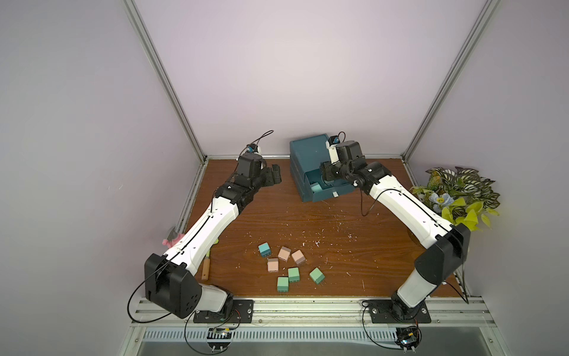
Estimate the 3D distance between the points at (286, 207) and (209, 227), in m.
0.570
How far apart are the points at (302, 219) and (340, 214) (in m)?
0.181
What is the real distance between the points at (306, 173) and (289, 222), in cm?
25.4
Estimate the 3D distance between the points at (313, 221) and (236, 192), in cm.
51.5
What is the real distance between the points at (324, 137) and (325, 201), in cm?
30.6
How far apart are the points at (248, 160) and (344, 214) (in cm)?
59.7
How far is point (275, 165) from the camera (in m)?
0.726
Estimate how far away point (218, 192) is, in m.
0.554
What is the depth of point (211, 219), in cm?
49.2
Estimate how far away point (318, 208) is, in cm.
102.1
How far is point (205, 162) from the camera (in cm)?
125.6
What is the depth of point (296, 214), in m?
1.007
